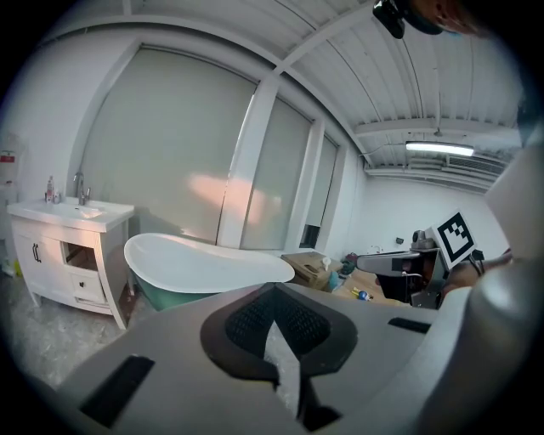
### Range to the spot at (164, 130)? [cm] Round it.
about 83 cm

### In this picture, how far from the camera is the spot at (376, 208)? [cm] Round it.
about 269 cm

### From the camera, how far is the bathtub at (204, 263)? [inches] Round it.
about 40 in

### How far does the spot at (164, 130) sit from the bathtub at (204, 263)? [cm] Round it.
about 129 cm

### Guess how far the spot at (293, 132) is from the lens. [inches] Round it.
about 64 in

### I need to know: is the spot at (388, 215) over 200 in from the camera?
no

